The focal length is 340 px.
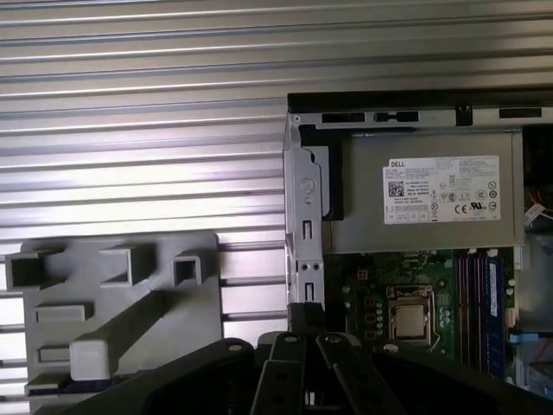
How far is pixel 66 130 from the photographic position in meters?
0.378

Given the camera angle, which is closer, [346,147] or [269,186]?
[346,147]

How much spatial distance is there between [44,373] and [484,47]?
60.3 centimetres

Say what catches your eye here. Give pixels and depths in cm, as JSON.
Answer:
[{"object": "processor", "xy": [408, 318], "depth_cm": 36.4}, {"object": "dark blue memory stick", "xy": [492, 295], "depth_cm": 34.9}]

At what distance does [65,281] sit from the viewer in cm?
37.4

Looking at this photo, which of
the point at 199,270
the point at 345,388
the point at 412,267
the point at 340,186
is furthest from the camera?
the point at 412,267

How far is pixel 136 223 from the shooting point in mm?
380

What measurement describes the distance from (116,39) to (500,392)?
0.441 metres

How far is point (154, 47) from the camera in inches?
14.73

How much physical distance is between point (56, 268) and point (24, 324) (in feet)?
0.254

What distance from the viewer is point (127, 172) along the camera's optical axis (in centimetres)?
37.9

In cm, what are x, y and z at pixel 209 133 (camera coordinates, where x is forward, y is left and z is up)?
(37.7, 7.5, 8.6)

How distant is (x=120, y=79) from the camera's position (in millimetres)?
376

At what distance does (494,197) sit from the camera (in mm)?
224

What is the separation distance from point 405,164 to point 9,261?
1.243 ft

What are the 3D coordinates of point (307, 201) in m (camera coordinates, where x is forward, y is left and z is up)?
(0.209, -0.018, 0.006)

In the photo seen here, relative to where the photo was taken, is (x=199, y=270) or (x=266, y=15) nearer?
(x=199, y=270)

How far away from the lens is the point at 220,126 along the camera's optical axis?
377 millimetres
